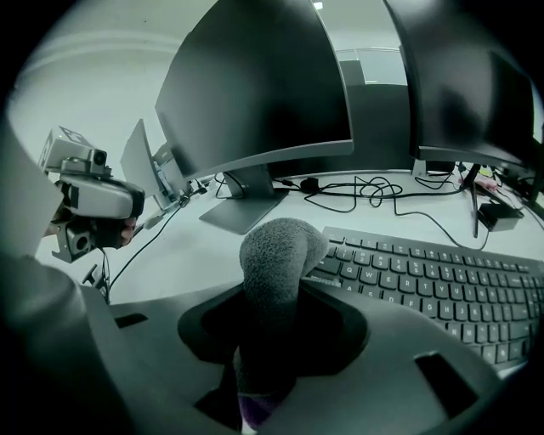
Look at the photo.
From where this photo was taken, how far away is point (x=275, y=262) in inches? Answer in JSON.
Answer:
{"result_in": 3.4}
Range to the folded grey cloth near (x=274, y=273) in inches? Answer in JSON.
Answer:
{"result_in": 3.3}
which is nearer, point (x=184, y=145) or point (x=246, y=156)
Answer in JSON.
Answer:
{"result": "point (x=246, y=156)"}
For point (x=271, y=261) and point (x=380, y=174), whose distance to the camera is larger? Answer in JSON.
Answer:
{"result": "point (x=380, y=174)"}
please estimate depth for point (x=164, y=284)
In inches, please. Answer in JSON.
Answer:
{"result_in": 6.9}
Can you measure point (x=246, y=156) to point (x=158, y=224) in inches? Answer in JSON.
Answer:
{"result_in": 21.1}
